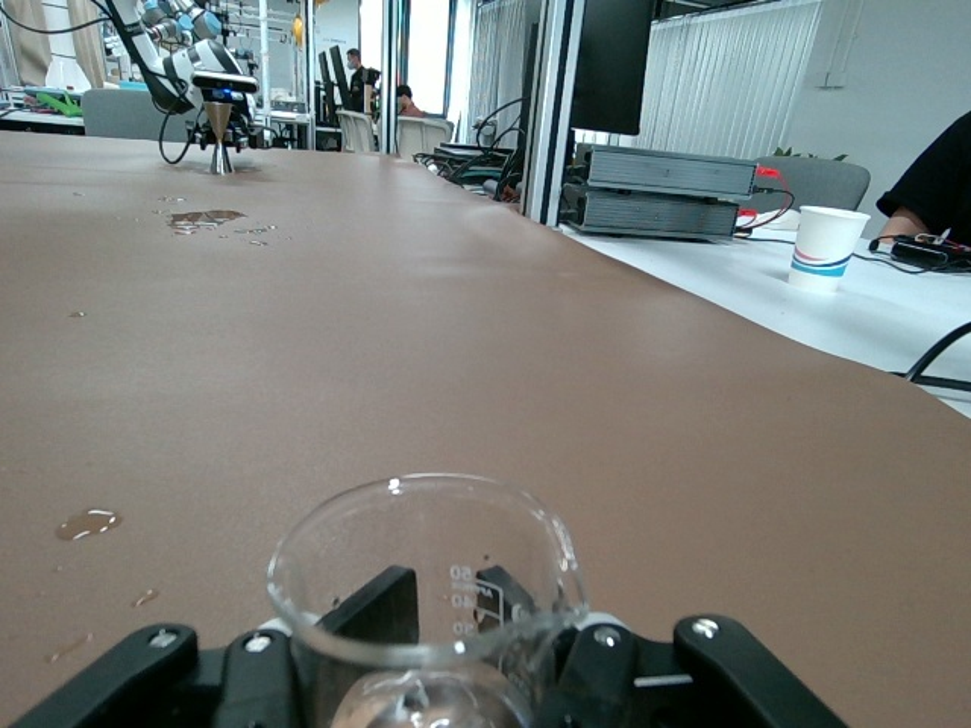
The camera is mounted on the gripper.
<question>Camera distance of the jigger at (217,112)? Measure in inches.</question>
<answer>38.5 inches.</answer>
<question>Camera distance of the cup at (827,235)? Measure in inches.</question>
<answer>24.5 inches.</answer>
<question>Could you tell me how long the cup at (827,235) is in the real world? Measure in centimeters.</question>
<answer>8.6 centimeters.</answer>
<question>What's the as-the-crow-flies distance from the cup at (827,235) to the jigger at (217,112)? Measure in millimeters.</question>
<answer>936 millimeters.</answer>
